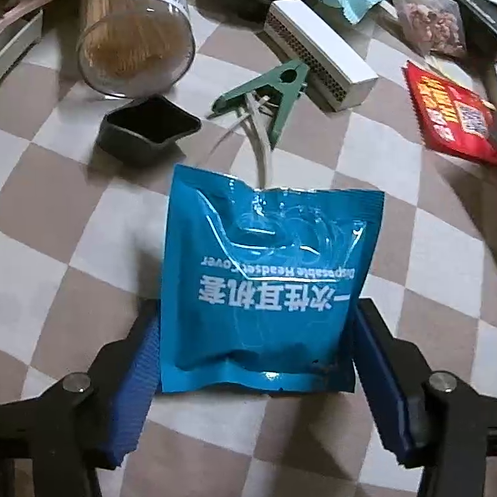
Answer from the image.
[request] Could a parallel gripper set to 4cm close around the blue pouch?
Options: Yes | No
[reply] No
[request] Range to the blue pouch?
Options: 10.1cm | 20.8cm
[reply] 10.1cm
